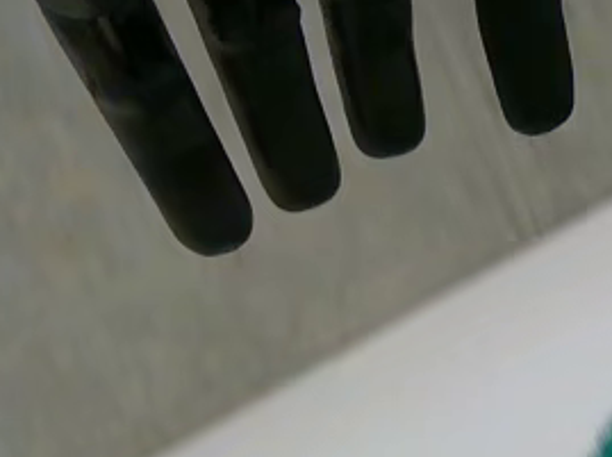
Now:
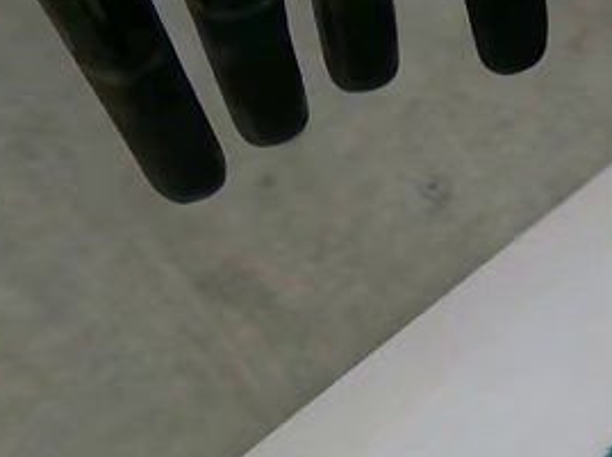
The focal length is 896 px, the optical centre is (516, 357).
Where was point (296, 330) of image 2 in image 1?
[565, 157]
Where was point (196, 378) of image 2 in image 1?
[471, 184]
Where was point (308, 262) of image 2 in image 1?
[588, 93]
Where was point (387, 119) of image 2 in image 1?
out of view
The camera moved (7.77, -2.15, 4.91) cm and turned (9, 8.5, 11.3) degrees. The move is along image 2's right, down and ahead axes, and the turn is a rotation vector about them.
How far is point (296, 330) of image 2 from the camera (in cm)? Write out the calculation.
Match in image 1: (565, 157)
Lens distortion: small
Without the rotation = (565, 157) rotated by (-9, -8.5, -11.3) degrees = (407, 307)
Disparity in x = 407 - 296 = 111 px
Pixels from centre = 407 - 516 = -109 px
Depth = (focal length × move right - pixels from centre × move ahead) / disparity = (896 × 7.77 - (-109) × 4.91) / 111 = (6961.92 - (-535.19)) / 111 = 7497.11 / 111 = 67.5 cm
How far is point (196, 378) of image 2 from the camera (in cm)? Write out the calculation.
Match in image 1: (471, 184)
Lens distortion: small
Without the rotation = (471, 184) rotated by (-9, -8.5, -11.3) degrees = (319, 349)
Disparity in x = 319 - 196 = 123 px
Pixels from centre = 319 - 516 = -197 px
Depth = (focal length × move right - pixels from centre × move ahead) / disparity = (896 × 7.77 - (-197) × 4.91) / 123 = (6961.92 - (-967.27)) / 123 = 7929.19 / 123 = 64.5 cm
